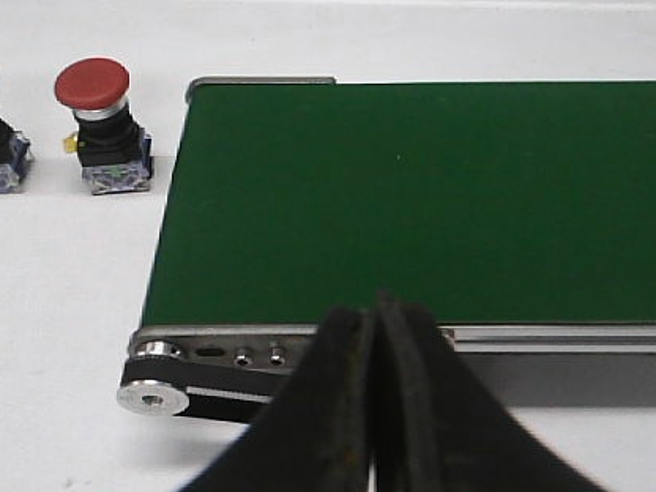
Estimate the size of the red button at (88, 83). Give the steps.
Real span ~ 3.7 cm
Opposite edges: (55, 83), (128, 83)
Span in the image = 128 - 55 = 73 px
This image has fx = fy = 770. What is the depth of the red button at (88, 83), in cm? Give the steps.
Distance from the camera = focal length * real span / span in the image = 770 * 3.7 / 73 = 39.0 cm
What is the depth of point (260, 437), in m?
0.075
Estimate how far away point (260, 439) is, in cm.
7.4
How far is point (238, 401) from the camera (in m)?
0.313
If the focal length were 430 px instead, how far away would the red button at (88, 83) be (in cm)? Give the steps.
Distance from the camera = focal length * real span / span in the image = 430 * 3.7 / 73 = 21.8 cm
